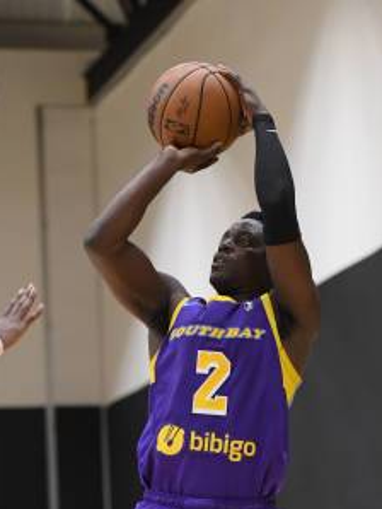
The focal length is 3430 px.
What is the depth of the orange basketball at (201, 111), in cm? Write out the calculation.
Edge pixels: (147, 111), (244, 111)
Physical span ≈ 28.9 cm
Span in pixels = 244 − 147 = 97 px
Depth = focal length × physical span / span in pixels = 3430 × 28.9 / 97 = 1021.9 cm
